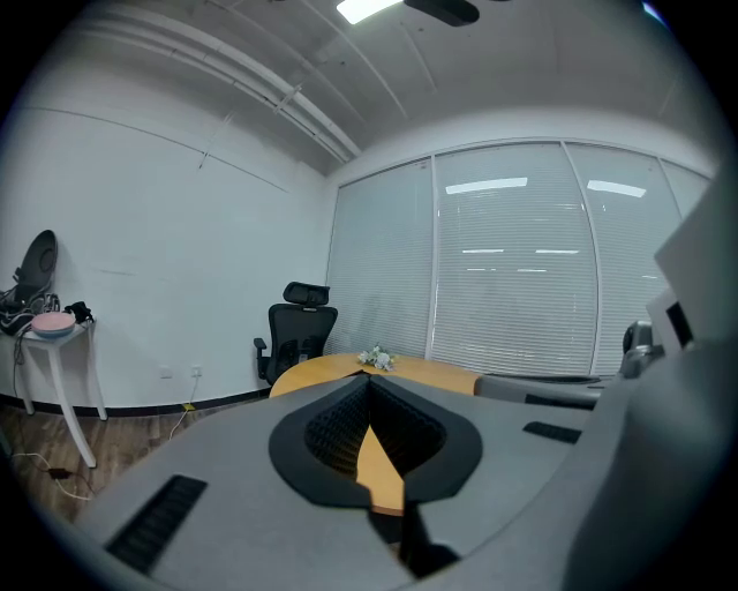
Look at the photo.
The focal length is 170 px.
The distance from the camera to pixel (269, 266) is 1.51 m.
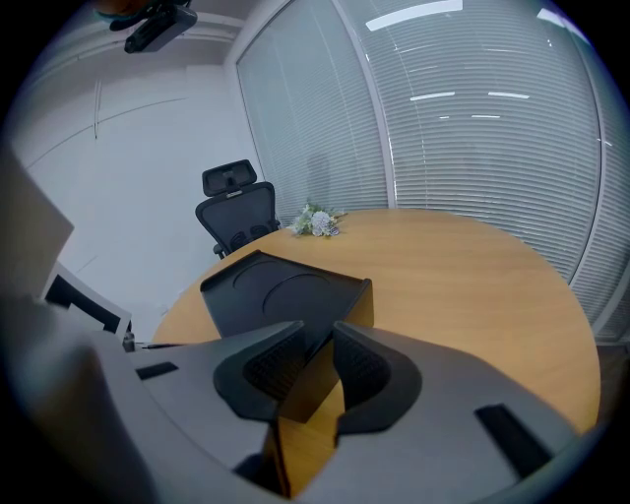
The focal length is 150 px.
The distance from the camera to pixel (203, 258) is 1.19 m.
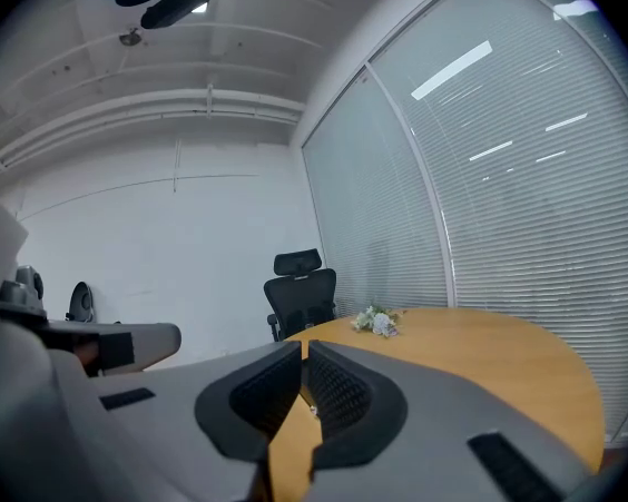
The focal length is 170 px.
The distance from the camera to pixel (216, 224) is 1.48 m.
